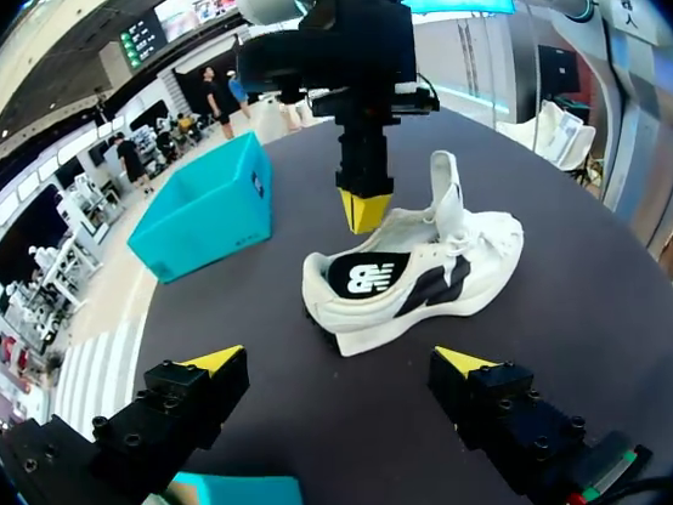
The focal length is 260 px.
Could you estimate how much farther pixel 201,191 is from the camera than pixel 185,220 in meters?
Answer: about 0.327 meters
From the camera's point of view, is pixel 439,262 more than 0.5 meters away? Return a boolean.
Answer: false
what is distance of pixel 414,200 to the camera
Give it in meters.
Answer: about 0.442 meters
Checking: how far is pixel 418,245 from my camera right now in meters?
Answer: about 0.220 meters
